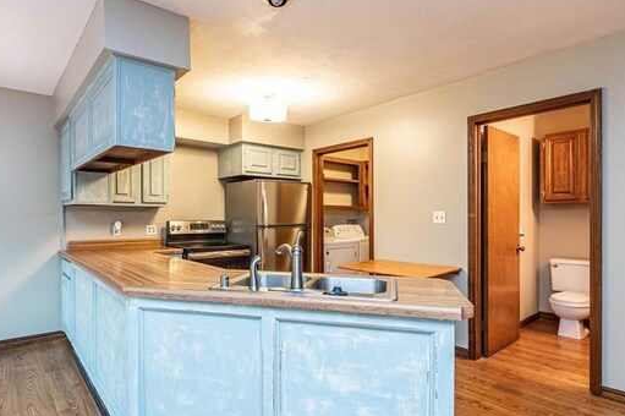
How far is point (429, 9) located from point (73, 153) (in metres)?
2.83

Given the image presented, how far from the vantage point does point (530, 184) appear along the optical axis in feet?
14.6

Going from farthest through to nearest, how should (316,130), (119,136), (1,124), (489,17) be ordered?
(316,130) → (1,124) → (489,17) → (119,136)

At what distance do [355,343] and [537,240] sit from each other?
3993 millimetres

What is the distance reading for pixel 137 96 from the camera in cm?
200

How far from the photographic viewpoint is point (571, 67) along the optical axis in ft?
9.11

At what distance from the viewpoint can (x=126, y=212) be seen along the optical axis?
3.78 meters

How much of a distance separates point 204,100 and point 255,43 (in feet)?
4.63

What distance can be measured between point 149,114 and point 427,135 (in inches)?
99.5

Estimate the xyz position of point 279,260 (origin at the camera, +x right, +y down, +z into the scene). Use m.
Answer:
(-0.40, 0.61, 4.29)

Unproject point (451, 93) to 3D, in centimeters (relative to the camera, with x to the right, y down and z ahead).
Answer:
(123, -102, 342)

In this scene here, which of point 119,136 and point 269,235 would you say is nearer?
point 119,136

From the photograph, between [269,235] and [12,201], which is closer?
[12,201]

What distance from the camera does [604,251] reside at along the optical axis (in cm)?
262

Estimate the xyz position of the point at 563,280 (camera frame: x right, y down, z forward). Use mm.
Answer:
(2673, 783, 4216)

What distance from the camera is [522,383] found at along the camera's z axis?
279 centimetres

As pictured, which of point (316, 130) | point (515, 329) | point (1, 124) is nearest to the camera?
point (1, 124)

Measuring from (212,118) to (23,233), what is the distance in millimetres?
2230

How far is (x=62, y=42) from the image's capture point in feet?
7.66

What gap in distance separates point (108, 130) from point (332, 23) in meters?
1.48

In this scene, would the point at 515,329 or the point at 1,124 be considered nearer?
the point at 1,124

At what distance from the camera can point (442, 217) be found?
3.48 m

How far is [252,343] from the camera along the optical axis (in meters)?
1.55
